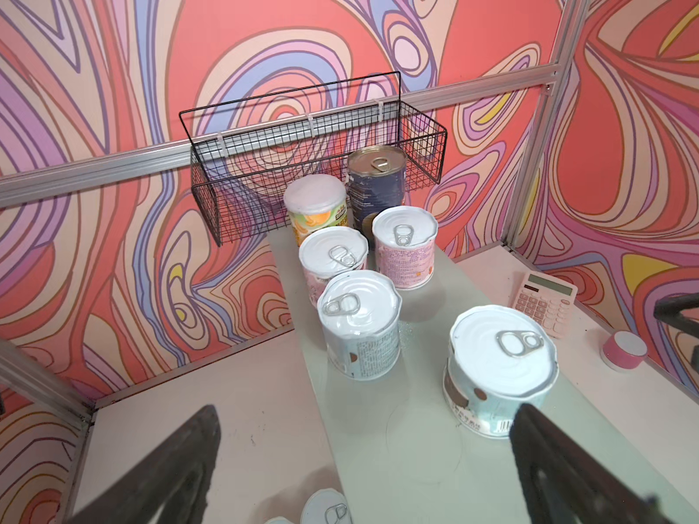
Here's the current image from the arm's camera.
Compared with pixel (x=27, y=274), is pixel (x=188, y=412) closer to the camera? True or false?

False

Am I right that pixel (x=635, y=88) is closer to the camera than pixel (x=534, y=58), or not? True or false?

True

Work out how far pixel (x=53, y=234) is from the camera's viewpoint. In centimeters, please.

50.5 cm

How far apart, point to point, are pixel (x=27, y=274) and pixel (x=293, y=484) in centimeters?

56.4 cm

